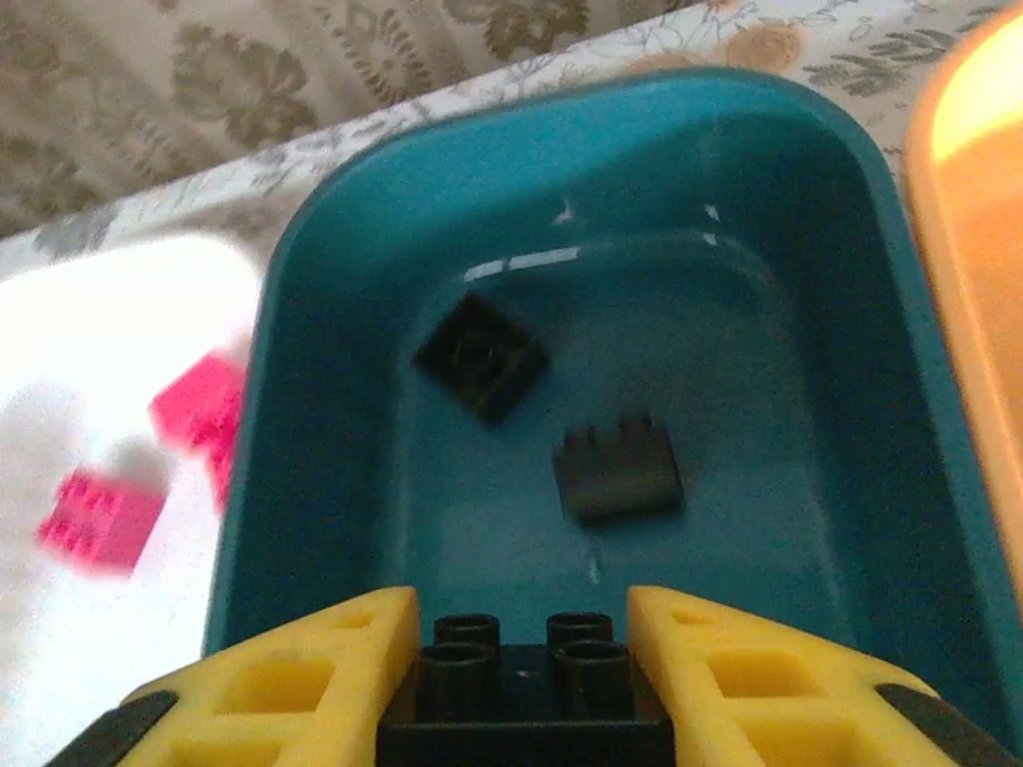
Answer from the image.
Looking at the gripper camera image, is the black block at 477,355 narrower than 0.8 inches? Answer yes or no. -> no
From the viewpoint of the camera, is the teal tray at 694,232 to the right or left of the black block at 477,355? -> right
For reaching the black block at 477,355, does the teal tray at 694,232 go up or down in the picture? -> down
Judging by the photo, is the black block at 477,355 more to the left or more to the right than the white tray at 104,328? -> right
